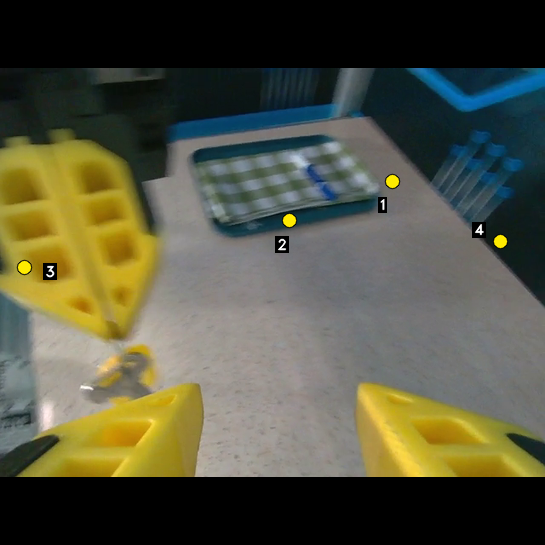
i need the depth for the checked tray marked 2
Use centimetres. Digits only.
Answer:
55.1
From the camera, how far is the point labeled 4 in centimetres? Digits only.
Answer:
55.7
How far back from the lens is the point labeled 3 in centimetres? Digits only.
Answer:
9.5
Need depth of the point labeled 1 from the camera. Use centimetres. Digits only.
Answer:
65.0
